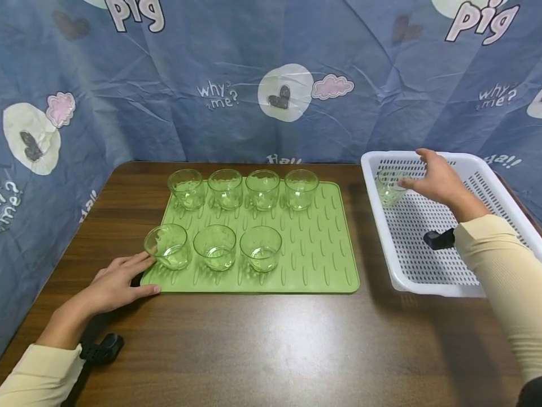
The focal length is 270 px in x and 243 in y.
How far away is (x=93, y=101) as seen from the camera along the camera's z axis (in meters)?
0.60

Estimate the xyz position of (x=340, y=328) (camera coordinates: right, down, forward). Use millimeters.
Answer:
(117, 232, 455)

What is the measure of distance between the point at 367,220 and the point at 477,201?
0.735 ft

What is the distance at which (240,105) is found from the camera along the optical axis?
57.9cm

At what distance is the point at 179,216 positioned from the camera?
60.9 cm

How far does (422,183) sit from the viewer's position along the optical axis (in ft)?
1.50

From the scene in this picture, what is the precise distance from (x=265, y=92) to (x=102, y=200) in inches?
18.44

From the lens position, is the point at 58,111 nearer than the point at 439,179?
No

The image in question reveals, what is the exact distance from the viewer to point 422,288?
39.6 centimetres

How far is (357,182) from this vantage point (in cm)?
68.6

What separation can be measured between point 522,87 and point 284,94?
493 mm

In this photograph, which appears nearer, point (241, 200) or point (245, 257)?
point (245, 257)

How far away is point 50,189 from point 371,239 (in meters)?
0.62

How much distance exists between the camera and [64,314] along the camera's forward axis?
380mm

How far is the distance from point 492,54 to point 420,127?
0.18m

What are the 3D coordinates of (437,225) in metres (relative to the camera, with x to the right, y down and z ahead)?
(0.290, 0.043, 0.469)

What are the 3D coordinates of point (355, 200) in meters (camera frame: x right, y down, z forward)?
(0.203, -0.009, 0.646)

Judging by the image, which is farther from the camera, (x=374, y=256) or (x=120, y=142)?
(x=120, y=142)

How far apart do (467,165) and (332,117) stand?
319mm

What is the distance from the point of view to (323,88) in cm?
57.6

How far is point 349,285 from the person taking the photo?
49.9cm

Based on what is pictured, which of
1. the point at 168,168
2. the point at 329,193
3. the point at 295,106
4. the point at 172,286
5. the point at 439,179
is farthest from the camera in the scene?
the point at 168,168

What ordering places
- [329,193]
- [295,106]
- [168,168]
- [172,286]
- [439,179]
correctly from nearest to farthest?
[439,179], [172,286], [295,106], [329,193], [168,168]
